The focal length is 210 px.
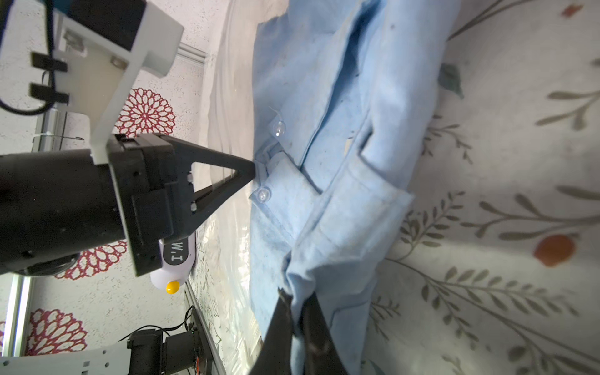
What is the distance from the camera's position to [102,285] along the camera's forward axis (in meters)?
0.613

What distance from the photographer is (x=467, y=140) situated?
0.304 feet

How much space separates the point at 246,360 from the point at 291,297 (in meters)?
0.249

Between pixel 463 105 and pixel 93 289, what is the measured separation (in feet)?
2.940

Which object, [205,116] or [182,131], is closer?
[205,116]

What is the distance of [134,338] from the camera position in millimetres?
373

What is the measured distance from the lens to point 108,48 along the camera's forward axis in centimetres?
10.7

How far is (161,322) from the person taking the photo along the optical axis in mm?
695

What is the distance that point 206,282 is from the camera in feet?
1.552

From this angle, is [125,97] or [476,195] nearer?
[476,195]

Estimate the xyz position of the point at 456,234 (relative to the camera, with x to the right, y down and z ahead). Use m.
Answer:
(0.070, 0.019, 0.095)

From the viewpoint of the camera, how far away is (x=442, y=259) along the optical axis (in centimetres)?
9.9

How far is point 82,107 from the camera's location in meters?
0.113

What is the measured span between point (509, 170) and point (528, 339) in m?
0.056

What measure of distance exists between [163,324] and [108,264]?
0.829 feet

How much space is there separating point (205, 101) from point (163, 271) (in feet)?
1.554

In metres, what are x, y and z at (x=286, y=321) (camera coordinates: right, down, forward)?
(-0.005, 0.044, 0.075)

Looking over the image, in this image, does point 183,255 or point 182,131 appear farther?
point 182,131

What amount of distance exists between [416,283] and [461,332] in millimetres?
23

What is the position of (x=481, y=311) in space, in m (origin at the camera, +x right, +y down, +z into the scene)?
(0.074, 0.047, 0.087)

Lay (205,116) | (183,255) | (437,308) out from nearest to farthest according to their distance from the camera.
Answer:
(437,308), (183,255), (205,116)

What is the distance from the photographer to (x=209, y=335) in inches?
16.58

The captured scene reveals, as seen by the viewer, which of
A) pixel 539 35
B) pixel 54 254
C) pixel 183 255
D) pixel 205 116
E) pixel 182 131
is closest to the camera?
pixel 539 35
